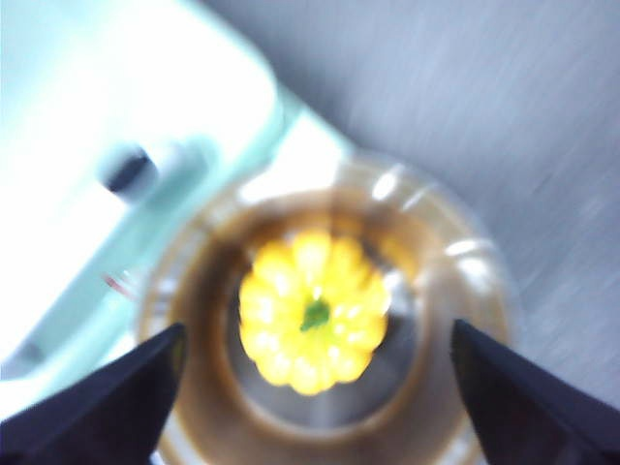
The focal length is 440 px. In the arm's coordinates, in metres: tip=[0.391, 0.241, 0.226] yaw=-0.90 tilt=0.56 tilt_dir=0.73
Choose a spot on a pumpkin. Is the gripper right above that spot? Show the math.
Pumpkin: at (312, 321)
Where the gripper would land: (324, 327)
Gap right in the image ≈ -0.005 m
Gap up in the image ≈ 0.003 m
Image right, in the arm's axes = (cos(yaw), sin(yaw)) = (cos(-0.90), sin(-0.90)) = (0.622, -0.783)
Image up, in the arm's axes = (-sin(yaw), cos(yaw)) = (0.783, 0.622)
Move = gap right × image right + gap up × image up = -0.005 × (0.622, -0.783) + 0.003 × (0.783, 0.622) = (-0.001, 0.006) m
Target = tip + move = (0.391, 0.241) + (-0.001, 0.006) = (0.390, 0.247) m
Length of the move = √((-0.001)² + 0.006²) = 0.006 m
Lined up (within 0.02 m)? 0.006 < 0.02, so yes
